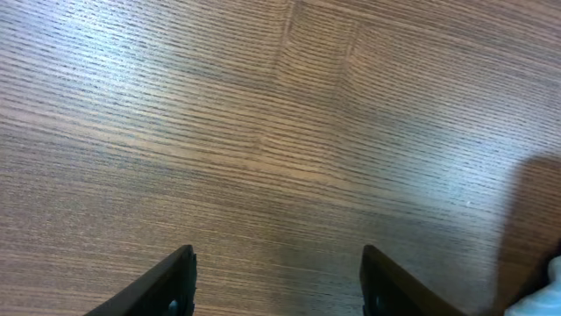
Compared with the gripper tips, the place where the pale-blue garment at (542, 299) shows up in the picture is lower.
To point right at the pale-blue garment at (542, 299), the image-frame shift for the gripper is down.
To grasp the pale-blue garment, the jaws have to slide right.
